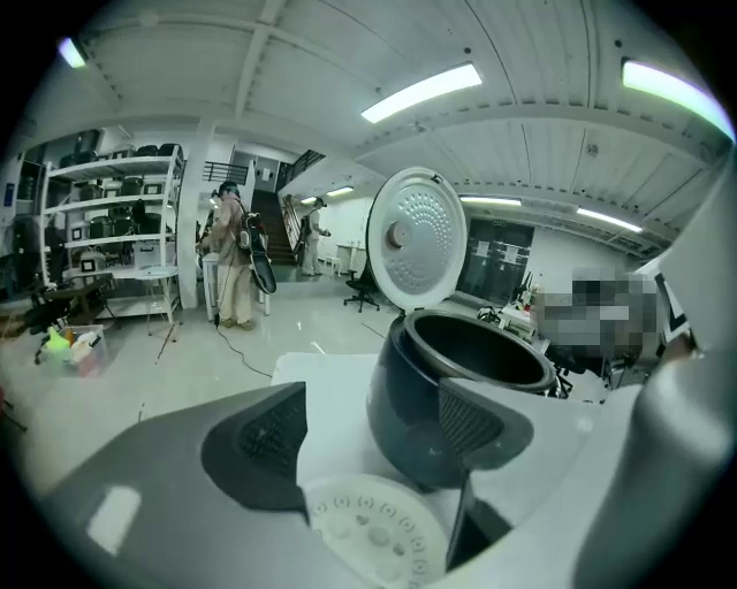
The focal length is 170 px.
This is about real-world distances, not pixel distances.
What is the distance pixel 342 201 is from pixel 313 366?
17.956 feet

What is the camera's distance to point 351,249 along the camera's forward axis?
4.397 meters

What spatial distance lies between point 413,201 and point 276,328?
2.097m

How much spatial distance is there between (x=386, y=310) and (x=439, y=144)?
9.508 feet

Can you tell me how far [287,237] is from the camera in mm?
5069

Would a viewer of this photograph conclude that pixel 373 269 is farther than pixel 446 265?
No

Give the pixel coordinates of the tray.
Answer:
[372, 537]

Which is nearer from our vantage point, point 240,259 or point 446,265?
point 446,265

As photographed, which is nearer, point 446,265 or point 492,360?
point 492,360

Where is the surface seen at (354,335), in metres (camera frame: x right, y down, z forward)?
(-0.205, 0.485, 2.132)

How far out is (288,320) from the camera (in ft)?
7.052

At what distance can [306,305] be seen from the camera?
2.726m

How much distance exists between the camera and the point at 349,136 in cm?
223.1

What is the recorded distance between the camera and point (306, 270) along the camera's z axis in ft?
13.823

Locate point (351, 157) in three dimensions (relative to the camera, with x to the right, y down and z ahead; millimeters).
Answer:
(-340, -2547, 2652)

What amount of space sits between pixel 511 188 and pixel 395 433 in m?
4.087

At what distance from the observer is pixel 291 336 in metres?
1.828

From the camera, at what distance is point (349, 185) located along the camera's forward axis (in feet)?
12.949
